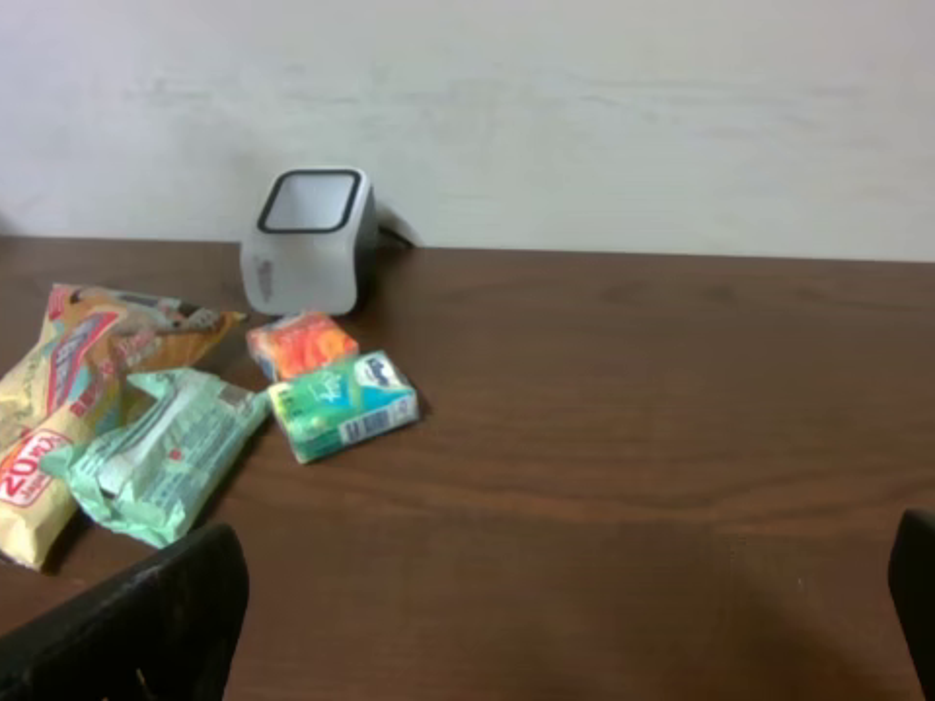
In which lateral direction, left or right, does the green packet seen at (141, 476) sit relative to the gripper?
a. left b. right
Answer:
a. left
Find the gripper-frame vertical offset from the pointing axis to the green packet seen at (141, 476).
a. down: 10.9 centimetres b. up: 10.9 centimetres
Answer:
a. down: 10.9 centimetres
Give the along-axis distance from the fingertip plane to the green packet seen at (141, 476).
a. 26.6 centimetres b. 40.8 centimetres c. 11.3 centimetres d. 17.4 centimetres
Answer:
d. 17.4 centimetres
